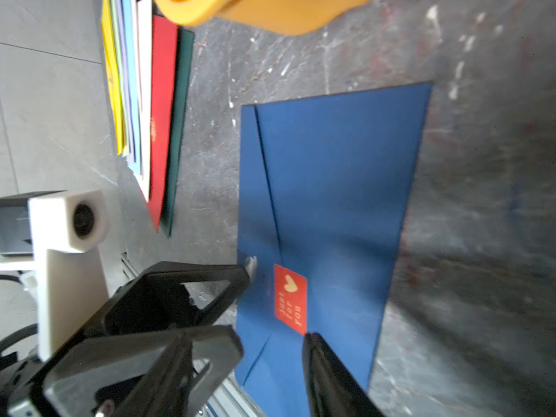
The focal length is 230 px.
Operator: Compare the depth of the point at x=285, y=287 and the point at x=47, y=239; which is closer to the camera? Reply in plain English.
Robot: Measured from the camera, the closer of the point at x=285, y=287 and the point at x=47, y=239 is the point at x=47, y=239.
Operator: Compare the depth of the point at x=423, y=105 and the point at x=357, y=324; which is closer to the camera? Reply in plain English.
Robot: Measured from the camera, the closer of the point at x=423, y=105 and the point at x=357, y=324 is the point at x=423, y=105.
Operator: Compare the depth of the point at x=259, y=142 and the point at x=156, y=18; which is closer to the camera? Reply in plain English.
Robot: Measured from the camera, the closer of the point at x=259, y=142 and the point at x=156, y=18 is the point at x=259, y=142.
